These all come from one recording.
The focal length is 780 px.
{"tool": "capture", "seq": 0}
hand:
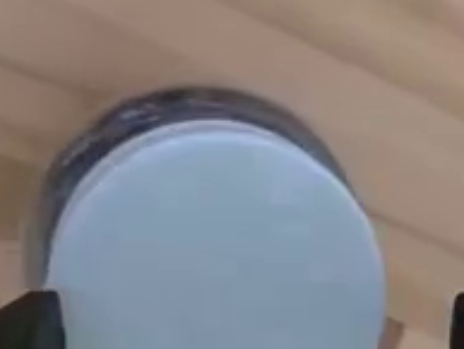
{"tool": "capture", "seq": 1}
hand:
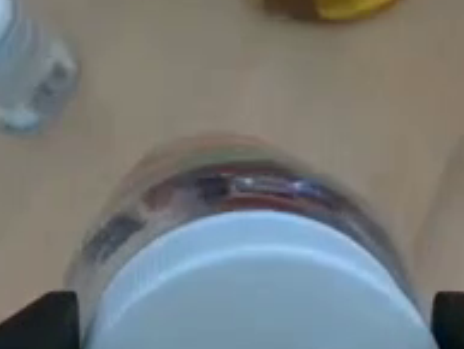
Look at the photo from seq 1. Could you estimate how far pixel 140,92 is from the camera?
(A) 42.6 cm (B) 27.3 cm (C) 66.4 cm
(B)
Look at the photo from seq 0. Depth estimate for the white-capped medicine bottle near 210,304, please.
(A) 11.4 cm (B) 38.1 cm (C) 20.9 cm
(A)
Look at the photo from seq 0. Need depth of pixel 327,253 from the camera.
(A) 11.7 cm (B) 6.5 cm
(A)
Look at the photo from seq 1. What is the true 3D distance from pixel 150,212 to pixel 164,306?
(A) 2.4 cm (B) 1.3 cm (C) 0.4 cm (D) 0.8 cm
(A)
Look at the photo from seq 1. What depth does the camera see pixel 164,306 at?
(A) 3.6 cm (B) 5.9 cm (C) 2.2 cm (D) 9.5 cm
(D)
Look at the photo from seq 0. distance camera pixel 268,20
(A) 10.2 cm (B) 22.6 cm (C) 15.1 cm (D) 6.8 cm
(B)
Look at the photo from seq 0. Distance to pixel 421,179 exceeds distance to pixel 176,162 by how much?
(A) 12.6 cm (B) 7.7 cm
(A)
